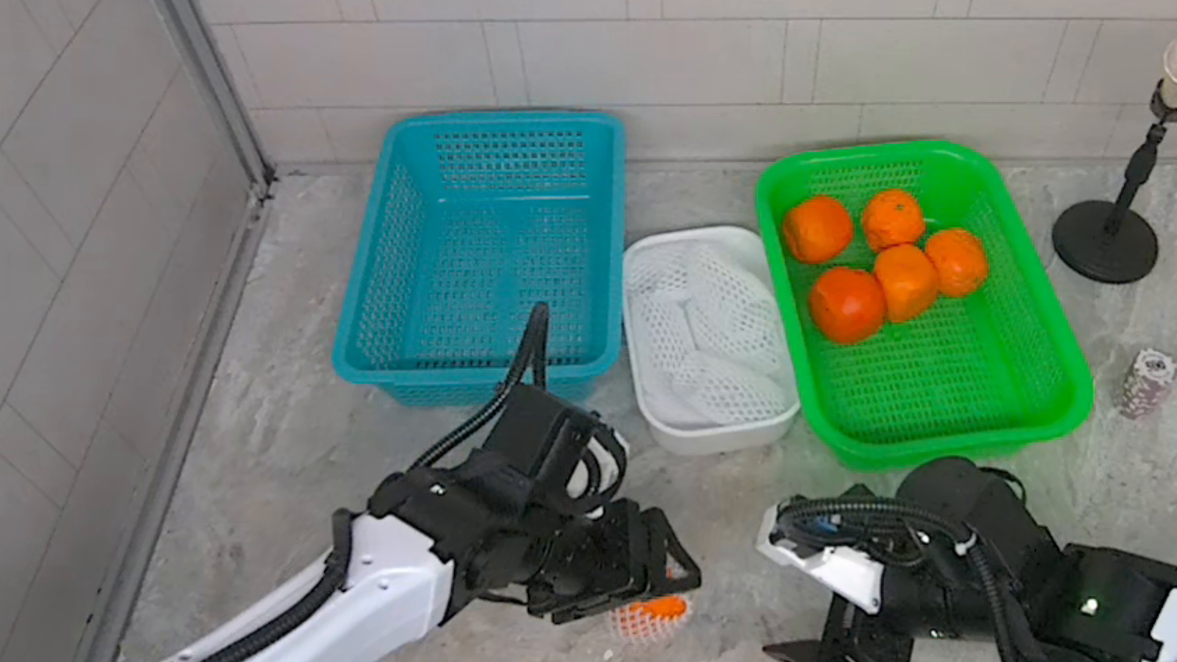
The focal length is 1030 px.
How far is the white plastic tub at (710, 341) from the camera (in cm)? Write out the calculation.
Physical size ≈ 22.3 cm
Endpoints: (698, 228), (723, 454)
Apparent size = √((723 - 698)² + (454 - 228)²) = 227 px
Distance = focal length × physical size / apparent size = 1030 × 22.3 / 227 = 101.2 cm
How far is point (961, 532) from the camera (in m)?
0.58
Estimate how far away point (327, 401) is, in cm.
101.3
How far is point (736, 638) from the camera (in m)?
0.87
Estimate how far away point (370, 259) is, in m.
1.00
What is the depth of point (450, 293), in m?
1.10
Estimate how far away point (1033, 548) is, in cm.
60.8
